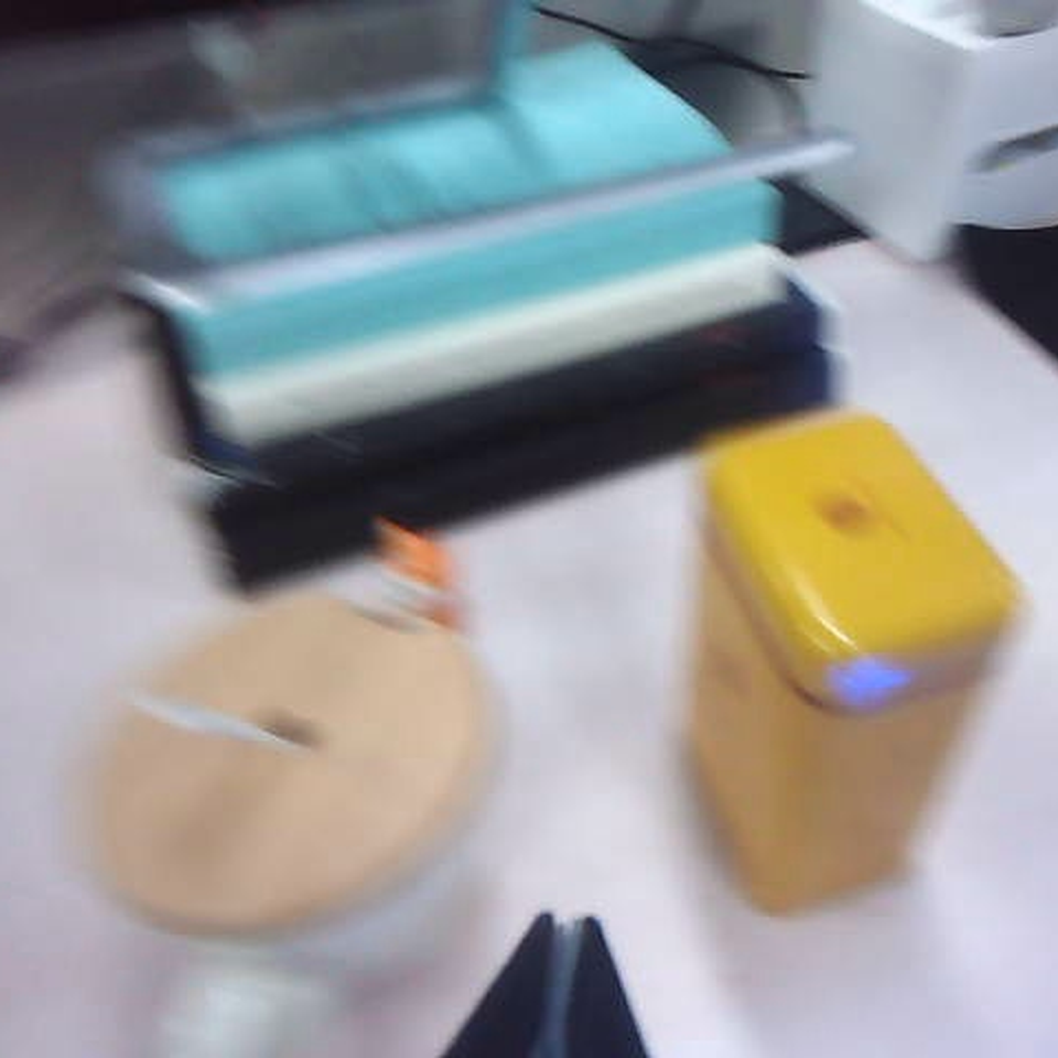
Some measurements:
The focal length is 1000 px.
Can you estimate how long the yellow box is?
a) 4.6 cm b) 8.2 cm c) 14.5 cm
c)
